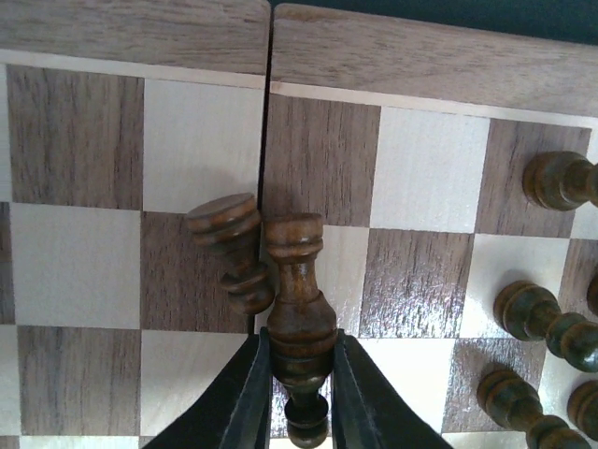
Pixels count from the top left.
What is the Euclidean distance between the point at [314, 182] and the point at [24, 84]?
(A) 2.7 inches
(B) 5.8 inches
(A)

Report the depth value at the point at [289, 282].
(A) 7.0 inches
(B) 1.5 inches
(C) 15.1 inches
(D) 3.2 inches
(D)

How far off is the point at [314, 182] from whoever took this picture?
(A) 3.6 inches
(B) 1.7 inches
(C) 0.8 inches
(A)

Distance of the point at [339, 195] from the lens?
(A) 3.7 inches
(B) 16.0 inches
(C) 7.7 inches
(A)

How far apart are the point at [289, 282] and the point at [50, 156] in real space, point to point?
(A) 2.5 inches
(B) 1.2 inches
(A)

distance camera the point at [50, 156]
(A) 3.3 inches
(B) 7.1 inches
(A)

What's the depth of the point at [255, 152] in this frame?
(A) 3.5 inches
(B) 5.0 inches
(A)

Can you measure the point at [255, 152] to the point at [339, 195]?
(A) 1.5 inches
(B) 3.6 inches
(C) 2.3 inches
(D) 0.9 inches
(D)

